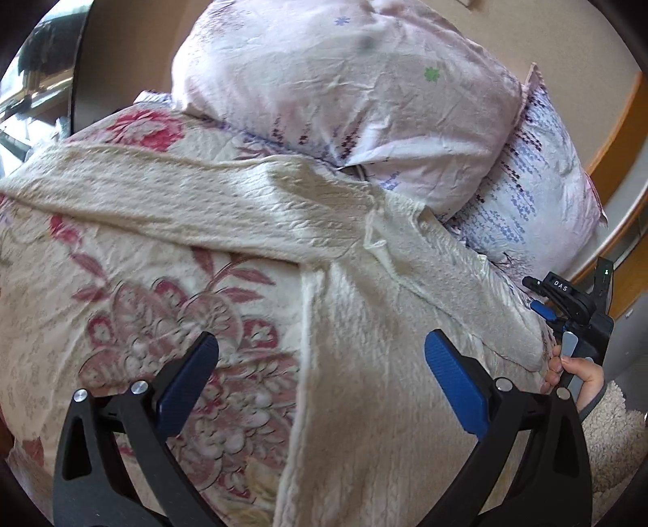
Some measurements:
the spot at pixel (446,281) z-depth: 307 mm
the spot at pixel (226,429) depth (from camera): 107 mm
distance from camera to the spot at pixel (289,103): 261 mm
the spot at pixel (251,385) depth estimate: 130 mm
